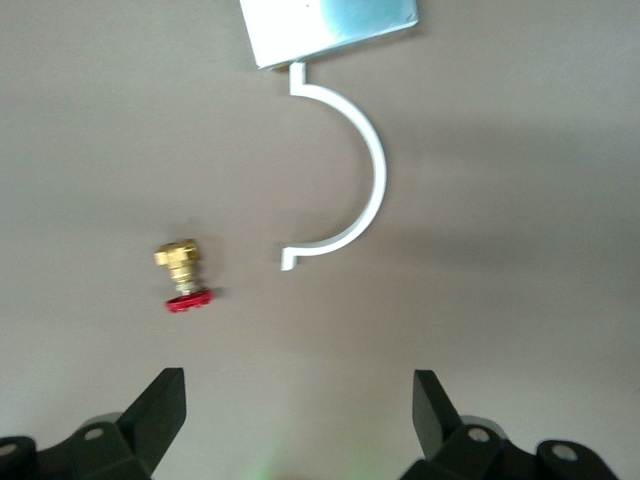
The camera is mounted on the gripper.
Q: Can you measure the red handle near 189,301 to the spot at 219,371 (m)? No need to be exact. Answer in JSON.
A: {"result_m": 0.13}
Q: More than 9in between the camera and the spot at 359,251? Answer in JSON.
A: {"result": true}
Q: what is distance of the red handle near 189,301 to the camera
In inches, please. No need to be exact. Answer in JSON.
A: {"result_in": 16}
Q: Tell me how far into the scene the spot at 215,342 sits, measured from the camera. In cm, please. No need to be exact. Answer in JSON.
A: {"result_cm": 48}
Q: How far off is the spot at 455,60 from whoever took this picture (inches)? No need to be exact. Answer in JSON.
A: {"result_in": 13}
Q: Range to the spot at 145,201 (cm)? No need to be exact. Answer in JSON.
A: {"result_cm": 41}
